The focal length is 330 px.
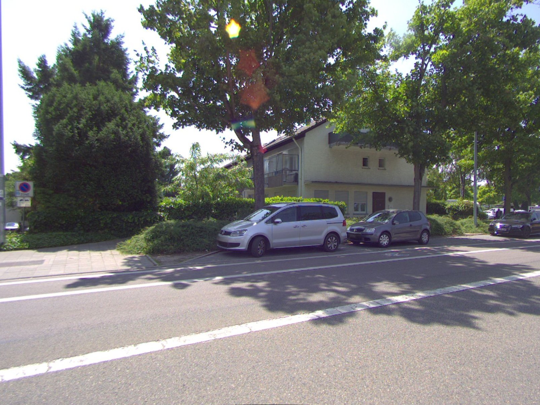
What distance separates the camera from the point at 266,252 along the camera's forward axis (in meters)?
10.9

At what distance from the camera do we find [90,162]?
13.8 metres

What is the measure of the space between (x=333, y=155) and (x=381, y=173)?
15.4ft

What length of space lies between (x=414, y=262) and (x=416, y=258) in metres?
0.95

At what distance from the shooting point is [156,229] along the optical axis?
11560mm

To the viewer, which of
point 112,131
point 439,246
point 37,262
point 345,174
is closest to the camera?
point 37,262

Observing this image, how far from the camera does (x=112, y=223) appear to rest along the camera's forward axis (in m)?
14.3

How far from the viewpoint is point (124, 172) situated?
1404 cm

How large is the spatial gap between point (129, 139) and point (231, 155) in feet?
18.5

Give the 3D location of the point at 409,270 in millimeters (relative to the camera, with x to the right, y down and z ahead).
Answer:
(3185, 1491, 7566)

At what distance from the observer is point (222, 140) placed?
1468cm

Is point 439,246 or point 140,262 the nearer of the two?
point 140,262

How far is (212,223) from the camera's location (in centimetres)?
1267

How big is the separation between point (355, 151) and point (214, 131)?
584 inches

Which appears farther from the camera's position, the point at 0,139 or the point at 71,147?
the point at 71,147

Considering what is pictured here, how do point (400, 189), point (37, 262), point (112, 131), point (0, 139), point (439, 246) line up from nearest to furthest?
point (37, 262)
point (0, 139)
point (439, 246)
point (112, 131)
point (400, 189)

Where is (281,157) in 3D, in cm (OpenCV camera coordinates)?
(101, -372, 2844)

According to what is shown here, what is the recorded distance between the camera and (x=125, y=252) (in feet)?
33.9

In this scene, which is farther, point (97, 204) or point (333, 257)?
point (97, 204)

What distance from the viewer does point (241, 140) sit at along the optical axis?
14052 mm

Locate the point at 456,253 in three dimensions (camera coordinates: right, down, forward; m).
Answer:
(5.85, 1.55, 10.37)

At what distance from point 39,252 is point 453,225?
66.2ft

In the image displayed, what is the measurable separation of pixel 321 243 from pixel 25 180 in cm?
1167
